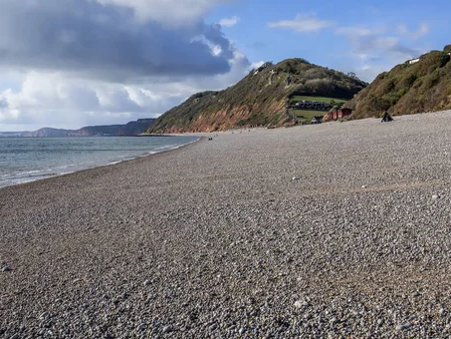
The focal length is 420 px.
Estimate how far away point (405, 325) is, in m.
3.529
